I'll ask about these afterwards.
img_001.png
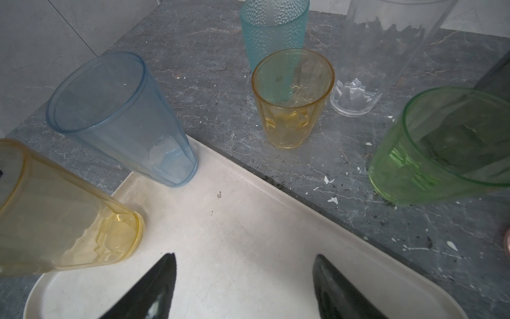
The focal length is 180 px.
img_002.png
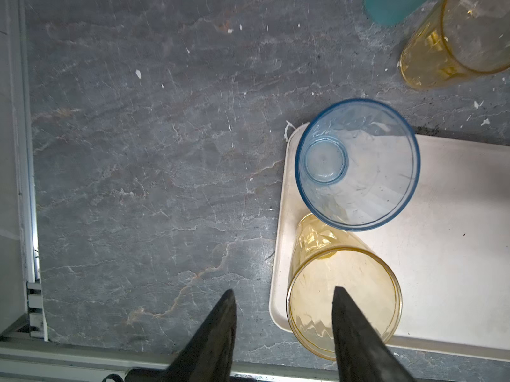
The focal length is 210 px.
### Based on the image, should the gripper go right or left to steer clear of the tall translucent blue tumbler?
left

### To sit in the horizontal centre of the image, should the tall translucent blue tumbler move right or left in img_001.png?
right

